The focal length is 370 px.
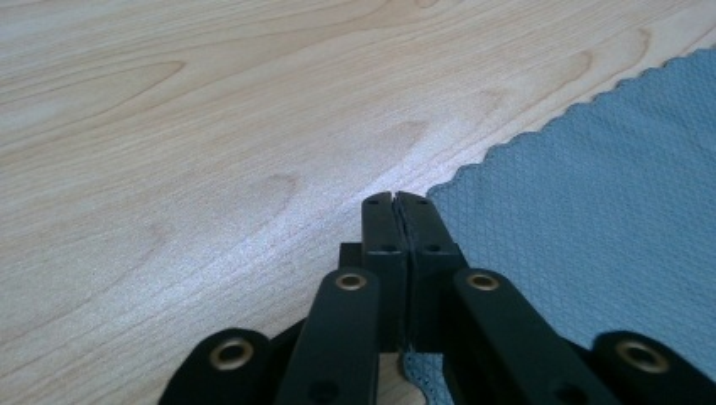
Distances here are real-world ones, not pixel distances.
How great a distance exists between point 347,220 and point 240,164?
40 millimetres

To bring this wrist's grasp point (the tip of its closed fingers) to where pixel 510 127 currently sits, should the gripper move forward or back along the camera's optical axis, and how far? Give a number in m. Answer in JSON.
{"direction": "forward", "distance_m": 0.022}

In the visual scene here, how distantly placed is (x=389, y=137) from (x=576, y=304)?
80 millimetres

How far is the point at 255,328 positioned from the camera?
10.2 centimetres

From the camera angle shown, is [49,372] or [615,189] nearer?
[49,372]

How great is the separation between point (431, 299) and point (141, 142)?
0.354 ft

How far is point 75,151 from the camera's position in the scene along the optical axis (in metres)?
0.120

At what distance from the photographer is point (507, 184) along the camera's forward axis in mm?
125

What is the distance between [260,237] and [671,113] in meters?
0.162

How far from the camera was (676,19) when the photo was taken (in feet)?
0.542

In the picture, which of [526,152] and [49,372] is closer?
[49,372]

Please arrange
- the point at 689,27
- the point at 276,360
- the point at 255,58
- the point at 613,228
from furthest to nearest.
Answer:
the point at 689,27, the point at 255,58, the point at 613,228, the point at 276,360

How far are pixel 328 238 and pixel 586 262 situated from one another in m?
0.082

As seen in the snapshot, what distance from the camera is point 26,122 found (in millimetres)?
123

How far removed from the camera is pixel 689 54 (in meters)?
0.157

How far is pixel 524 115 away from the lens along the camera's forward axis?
0.453 feet

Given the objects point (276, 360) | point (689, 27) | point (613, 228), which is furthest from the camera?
point (689, 27)

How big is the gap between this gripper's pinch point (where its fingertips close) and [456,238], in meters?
0.021

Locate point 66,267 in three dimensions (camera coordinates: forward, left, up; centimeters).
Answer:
(10.5, 8.4, -1.9)

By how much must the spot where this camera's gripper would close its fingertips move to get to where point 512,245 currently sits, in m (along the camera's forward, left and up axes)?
(0.003, -0.039, -0.006)

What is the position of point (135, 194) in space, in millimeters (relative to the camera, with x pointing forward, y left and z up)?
(115, 70, 3)

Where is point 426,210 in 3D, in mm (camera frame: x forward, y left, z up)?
(91, -17, -2)

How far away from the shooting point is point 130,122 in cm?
12.6

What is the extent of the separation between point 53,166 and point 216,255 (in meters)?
0.063

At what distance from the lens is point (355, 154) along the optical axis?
0.126 m

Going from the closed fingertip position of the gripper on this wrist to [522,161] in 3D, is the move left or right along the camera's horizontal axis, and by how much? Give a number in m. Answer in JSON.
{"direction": "right", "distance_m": 0.049}
